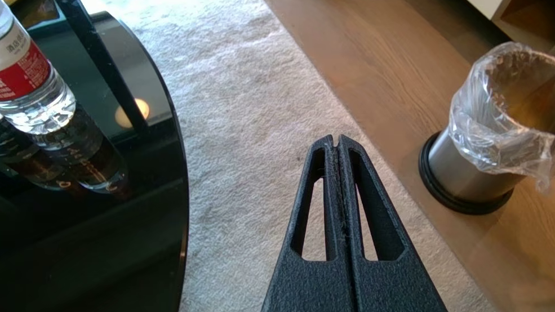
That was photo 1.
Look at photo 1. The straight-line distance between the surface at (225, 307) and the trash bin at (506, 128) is 60.2 cm.
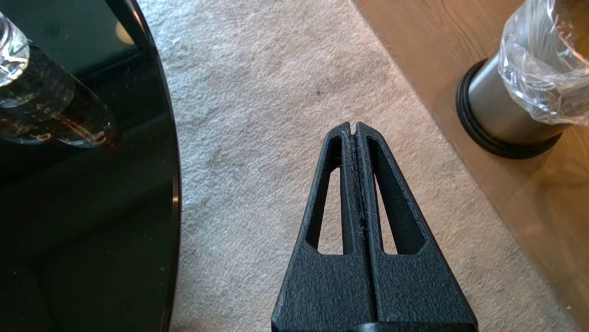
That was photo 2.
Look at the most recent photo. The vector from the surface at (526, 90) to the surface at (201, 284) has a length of 60.5 cm.
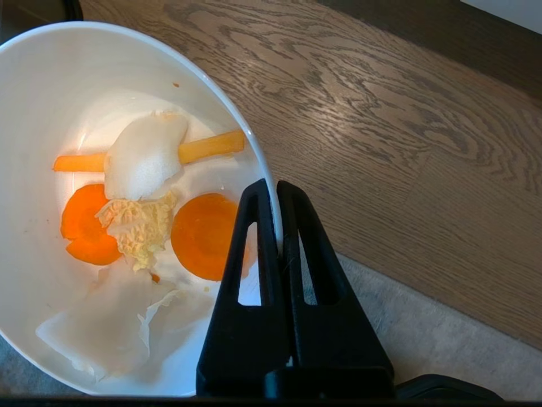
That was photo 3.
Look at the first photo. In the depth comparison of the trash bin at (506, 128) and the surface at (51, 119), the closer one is the surface at (51, 119).
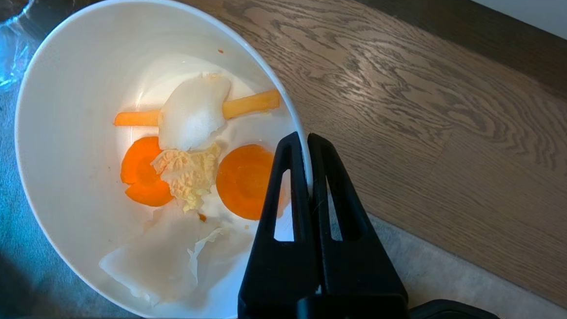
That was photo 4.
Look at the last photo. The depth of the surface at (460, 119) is 71.1 cm.
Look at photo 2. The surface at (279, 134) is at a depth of 78.3 cm.
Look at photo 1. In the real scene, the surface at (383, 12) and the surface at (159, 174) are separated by 103.1 cm, point to point.
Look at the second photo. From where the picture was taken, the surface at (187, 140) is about 78.1 cm away.
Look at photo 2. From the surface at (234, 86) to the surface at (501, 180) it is 57.6 cm.
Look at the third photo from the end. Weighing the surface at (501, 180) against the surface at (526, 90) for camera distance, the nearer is the surface at (526, 90).
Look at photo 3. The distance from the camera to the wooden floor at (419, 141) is 73.6 cm.
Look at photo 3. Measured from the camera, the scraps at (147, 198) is 14.3 cm away.
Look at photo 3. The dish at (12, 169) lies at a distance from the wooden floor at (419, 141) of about 72.4 cm.
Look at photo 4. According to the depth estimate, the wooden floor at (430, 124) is 72.2 cm from the camera.
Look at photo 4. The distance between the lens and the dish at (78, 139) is 14.4 cm.
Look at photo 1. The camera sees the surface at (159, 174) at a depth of 37.7 cm.
